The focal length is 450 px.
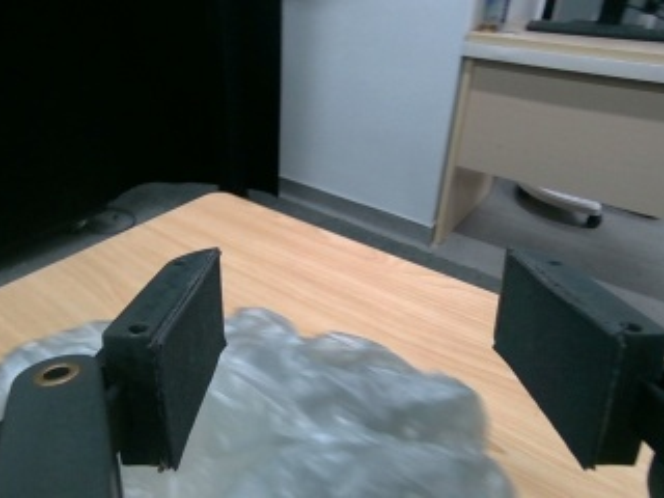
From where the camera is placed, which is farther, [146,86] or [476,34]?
[146,86]

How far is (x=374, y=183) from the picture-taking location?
167.4cm

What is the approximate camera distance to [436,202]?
1574 mm

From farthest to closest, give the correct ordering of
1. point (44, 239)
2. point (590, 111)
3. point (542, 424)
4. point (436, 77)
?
point (44, 239) > point (436, 77) > point (590, 111) > point (542, 424)

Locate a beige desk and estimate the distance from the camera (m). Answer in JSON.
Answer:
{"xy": [613, 115], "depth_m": 1.181}

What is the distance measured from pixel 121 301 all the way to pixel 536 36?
1.339 metres

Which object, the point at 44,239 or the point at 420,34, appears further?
the point at 44,239

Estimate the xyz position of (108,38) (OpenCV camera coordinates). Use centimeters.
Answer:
(-67.9, -64.1, 134.8)

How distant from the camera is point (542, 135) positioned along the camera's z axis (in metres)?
1.311

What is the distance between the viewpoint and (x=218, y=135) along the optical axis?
62.87 inches

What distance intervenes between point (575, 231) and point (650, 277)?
0.311 meters

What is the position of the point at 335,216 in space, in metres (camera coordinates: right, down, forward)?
(0.011, -0.127, 1.787)

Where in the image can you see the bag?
[320, 416]

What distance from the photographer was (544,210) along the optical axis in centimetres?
189.5

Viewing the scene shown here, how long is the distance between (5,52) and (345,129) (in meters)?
1.025

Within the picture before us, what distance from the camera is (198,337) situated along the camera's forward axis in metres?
0.084

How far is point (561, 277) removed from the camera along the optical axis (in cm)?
8.6

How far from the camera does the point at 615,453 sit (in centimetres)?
7.2

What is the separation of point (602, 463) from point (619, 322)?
23 mm
